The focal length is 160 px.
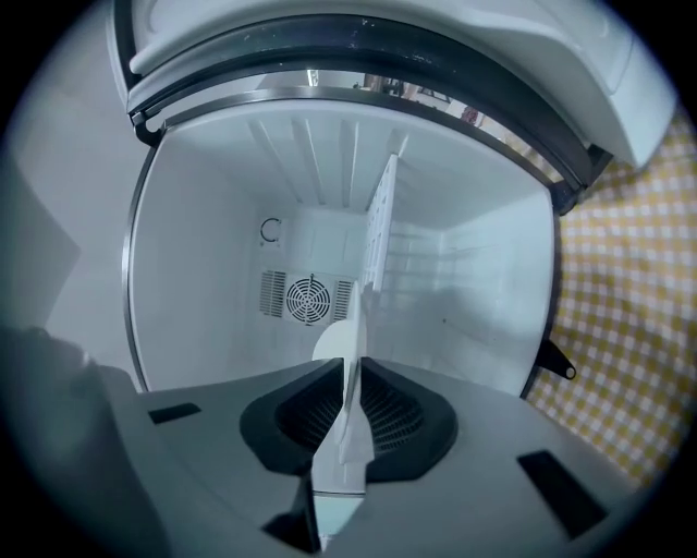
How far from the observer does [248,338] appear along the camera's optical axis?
303 mm

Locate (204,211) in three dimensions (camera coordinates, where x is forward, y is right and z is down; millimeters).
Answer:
(167, -190, -89)

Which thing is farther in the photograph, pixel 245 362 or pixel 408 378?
pixel 245 362

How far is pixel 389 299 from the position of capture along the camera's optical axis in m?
0.306

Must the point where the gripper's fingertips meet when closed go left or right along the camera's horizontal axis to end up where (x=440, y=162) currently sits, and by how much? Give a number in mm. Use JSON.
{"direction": "right", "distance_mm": 93}

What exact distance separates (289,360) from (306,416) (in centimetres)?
28.1

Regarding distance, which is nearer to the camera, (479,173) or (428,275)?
(479,173)

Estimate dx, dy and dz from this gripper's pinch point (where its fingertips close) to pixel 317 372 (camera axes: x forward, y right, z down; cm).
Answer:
(-2.5, -1.0, -0.3)

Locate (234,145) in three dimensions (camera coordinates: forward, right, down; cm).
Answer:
(11.9, -11.5, -13.6)

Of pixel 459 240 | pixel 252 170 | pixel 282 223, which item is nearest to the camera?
pixel 252 170

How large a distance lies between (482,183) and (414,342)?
0.954ft

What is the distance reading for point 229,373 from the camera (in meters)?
0.251

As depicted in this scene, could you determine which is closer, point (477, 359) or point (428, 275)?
point (477, 359)

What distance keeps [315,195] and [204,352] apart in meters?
0.298

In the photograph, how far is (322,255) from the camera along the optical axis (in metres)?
0.295

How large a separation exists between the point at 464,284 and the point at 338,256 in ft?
0.722

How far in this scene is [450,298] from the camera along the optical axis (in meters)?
0.265

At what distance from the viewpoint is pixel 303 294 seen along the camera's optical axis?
29.1cm

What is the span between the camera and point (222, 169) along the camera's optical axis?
0.157 meters

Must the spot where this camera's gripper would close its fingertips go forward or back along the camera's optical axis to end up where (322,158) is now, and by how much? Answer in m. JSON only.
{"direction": "forward", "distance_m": 0.040}

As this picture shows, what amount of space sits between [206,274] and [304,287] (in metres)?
0.160

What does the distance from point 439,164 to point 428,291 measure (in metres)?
0.234

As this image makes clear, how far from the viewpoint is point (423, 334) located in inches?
12.12

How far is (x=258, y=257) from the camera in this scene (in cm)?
29.3

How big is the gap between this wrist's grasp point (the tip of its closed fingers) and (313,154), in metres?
0.184

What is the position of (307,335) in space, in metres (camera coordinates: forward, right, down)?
(0.304, -0.078, 0.107)

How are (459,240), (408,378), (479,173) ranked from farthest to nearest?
1. (459,240)
2. (479,173)
3. (408,378)
